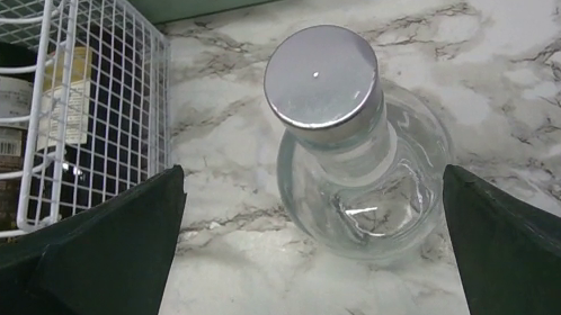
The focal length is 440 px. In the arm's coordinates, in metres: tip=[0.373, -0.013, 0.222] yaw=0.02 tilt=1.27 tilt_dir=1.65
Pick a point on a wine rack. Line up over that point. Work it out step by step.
Wine rack: pixel (98, 140)
Going straight down, the gripper lands at: (345, 215)
Error right in the image ~ -0.198 m
Error up in the image ~ 0.078 m
Image right, in the arm's axes = (cos(yaw), sin(yaw)) = (cos(0.02), sin(0.02)) = (1.000, 0.020)
Image up, in the arm's axes = (-sin(yaw), cos(yaw)) = (-0.020, 1.000)
Move = error right * image right + error up * image up = -0.198 * (1.000, 0.020) + 0.078 * (-0.020, 1.000) = (-0.200, 0.074) m
New position = tip + move = (0.373, -0.013) + (-0.200, 0.074) = (0.173, 0.061) m
Length of the move = sqrt((-0.200)**2 + 0.074**2) = 0.213 m
Lined up to begin with (within 0.02 m)? 0.213 >= 0.02, so no
